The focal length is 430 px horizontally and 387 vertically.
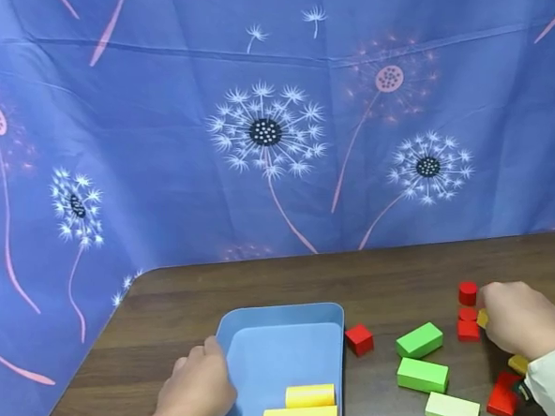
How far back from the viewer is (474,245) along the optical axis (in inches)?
31.19

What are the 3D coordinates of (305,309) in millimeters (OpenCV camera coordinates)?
(42, 172, 663)

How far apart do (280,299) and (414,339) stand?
0.250 m

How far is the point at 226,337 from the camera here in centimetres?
68.3

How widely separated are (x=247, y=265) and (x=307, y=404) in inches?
15.60

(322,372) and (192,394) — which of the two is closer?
(192,394)

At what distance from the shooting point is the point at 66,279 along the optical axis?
68.7cm

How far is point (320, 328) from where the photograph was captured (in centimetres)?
64.0

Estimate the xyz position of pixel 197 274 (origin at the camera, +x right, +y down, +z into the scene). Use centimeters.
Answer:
(-15.3, 14.5, 88.9)

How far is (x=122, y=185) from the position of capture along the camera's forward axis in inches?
30.99

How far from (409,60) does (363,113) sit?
10.8cm

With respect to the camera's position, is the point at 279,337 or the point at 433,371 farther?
the point at 279,337

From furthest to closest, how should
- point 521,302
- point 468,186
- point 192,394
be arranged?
1. point 468,186
2. point 192,394
3. point 521,302

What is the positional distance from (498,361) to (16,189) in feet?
2.172

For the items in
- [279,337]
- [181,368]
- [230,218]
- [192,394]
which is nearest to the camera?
[192,394]

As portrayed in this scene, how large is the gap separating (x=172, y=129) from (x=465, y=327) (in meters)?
0.553

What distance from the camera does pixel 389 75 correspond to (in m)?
0.632

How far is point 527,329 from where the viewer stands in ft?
1.369

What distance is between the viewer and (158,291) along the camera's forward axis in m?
0.852

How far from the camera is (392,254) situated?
0.820 meters

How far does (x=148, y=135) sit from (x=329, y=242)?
0.367m

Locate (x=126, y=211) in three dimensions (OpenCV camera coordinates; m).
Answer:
(-0.256, 0.007, 0.821)

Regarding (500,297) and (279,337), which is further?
(279,337)
